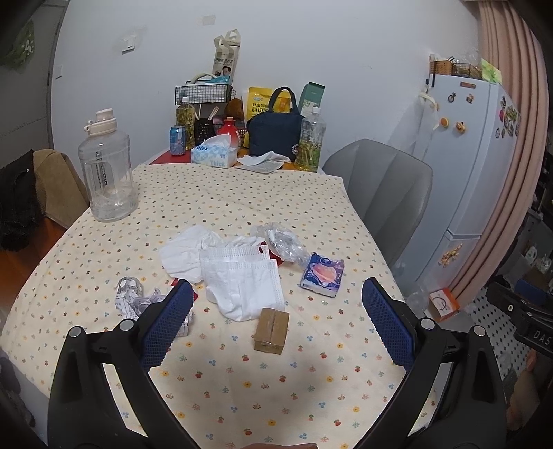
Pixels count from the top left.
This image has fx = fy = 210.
Which of the surface at x=217, y=251 and the surface at x=222, y=102 is at the greater distance from the camera?
The surface at x=222, y=102
Which is closest to the camera between the surface at x=394, y=190 and the surface at x=171, y=313?
The surface at x=171, y=313
What's nearer the camera in this picture, the surface at x=420, y=266 or the surface at x=336, y=196?
The surface at x=336, y=196
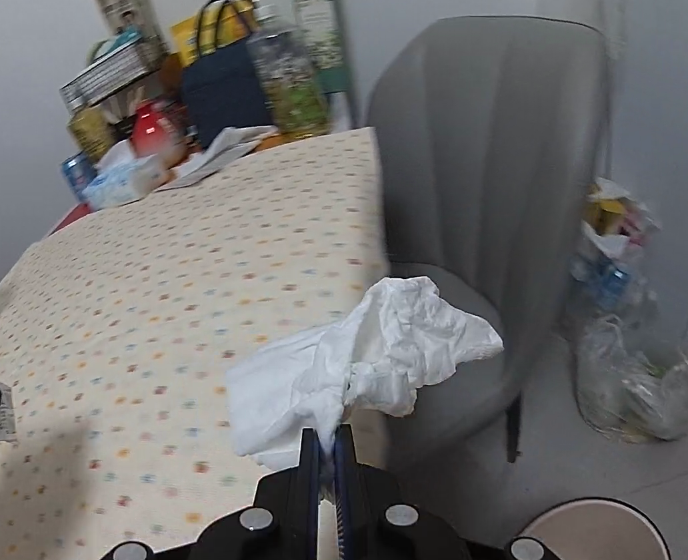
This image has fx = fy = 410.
Which of the surface at x=483, y=406 and the surface at x=429, y=324 is at the greater distance from the camera?
The surface at x=483, y=406
Which is closest to the camera between the surface at x=615, y=179 and the surface at x=652, y=418?
The surface at x=652, y=418
